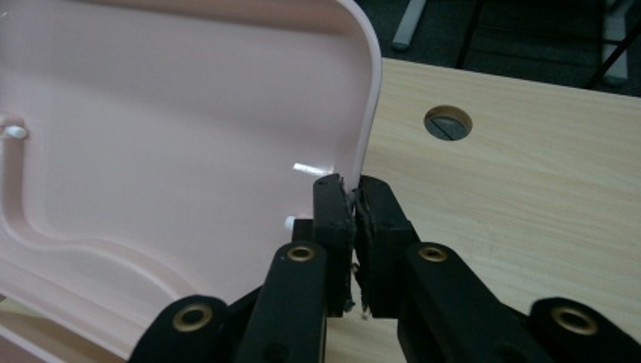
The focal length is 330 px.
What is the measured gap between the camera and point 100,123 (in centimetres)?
18.9

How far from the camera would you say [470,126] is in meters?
0.348

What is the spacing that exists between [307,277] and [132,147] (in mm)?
165

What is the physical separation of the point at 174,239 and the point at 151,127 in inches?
2.50

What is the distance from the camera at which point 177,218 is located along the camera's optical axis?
18.1 cm

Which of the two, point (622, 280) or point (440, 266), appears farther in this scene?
point (622, 280)

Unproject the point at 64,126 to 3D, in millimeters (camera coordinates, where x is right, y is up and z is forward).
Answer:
(-151, 32, 193)

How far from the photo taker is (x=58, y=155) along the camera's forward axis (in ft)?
0.638

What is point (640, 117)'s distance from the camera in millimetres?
329

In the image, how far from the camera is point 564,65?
47.04 inches

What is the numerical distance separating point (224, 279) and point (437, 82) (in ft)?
1.071

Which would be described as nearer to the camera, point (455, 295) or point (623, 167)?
point (455, 295)

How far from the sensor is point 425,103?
0.367 meters

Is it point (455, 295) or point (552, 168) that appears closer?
point (455, 295)

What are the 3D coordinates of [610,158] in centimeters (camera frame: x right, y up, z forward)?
(27.6, 2.2, 31.0)

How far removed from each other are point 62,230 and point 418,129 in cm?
31.3

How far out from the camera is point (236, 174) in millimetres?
169

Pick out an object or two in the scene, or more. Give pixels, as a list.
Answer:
- grey round cable cap (448,121)
